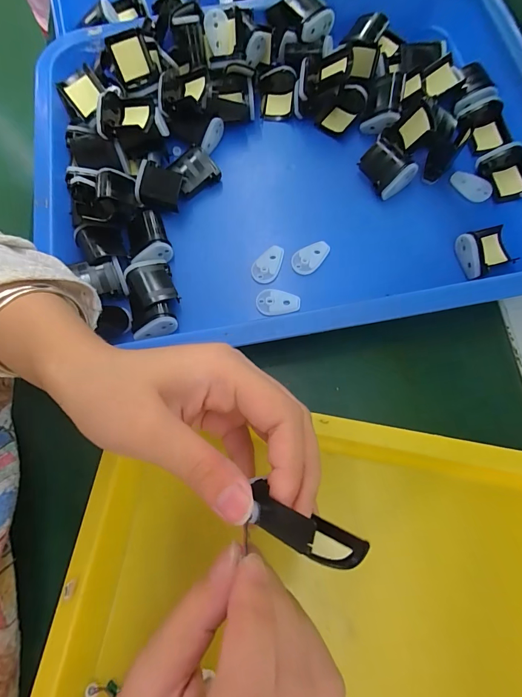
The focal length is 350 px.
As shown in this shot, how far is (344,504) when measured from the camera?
0.267 metres

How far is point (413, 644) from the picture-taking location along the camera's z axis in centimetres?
25.1

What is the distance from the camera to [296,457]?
135mm

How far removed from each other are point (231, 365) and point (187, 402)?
0.024 metres

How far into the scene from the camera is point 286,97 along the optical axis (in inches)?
13.55

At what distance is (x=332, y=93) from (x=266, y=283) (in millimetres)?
185

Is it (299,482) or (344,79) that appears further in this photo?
(344,79)

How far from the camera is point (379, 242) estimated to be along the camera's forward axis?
29.7 centimetres

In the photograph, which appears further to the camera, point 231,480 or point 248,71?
point 248,71

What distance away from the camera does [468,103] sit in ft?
1.031

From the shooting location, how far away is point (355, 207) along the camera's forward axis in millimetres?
308

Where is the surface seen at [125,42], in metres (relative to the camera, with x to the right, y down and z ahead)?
(-0.114, -0.257, 0.293)

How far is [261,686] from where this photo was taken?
88 mm

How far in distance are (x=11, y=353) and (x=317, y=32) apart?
1.179 ft

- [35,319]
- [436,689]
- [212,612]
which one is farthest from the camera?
[436,689]

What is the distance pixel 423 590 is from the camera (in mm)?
259

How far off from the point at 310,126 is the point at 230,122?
0.251ft

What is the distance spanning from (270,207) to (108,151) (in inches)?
5.96

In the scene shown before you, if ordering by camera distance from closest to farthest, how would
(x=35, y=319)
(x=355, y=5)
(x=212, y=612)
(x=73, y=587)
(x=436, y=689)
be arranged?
(x=212, y=612), (x=35, y=319), (x=73, y=587), (x=436, y=689), (x=355, y=5)

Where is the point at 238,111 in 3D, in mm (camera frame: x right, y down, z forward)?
(-21, -221, 326)

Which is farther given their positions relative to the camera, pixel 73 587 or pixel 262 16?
pixel 262 16

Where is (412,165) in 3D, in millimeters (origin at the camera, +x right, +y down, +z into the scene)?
(127, -153, 291)

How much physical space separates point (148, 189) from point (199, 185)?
0.145 ft
